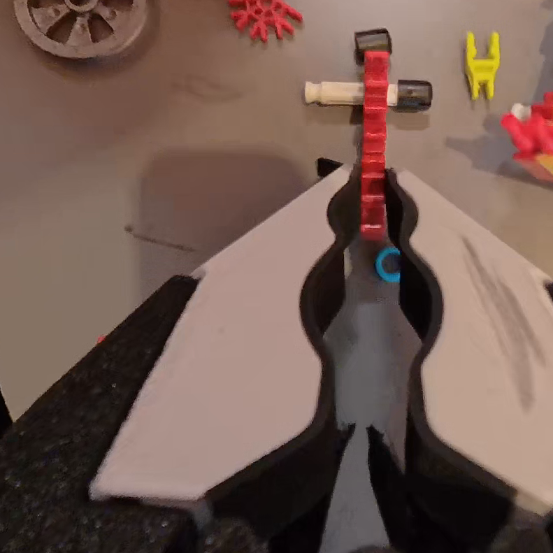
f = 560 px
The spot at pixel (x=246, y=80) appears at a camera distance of 17 centimeters.
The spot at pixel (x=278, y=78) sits 17 centimeters from the camera.
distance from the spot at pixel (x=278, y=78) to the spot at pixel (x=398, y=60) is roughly 4 centimeters
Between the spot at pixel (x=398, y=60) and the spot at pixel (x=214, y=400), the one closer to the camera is the spot at pixel (x=214, y=400).
